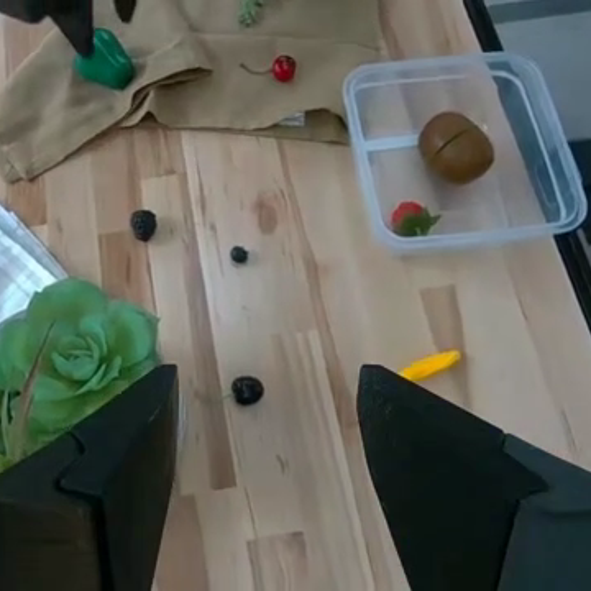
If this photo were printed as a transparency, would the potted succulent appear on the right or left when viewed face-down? right
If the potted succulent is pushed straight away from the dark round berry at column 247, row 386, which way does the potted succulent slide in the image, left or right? left
